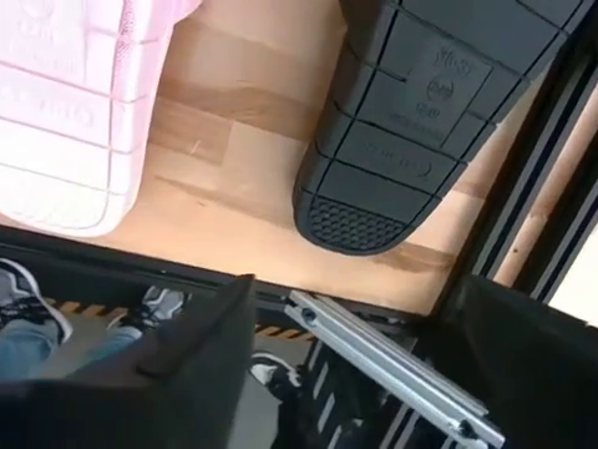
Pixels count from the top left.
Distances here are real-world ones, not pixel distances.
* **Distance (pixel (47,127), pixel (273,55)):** 11.3 cm
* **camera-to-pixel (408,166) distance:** 20.2 cm
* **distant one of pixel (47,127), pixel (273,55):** pixel (273,55)
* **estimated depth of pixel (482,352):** 9.5 cm
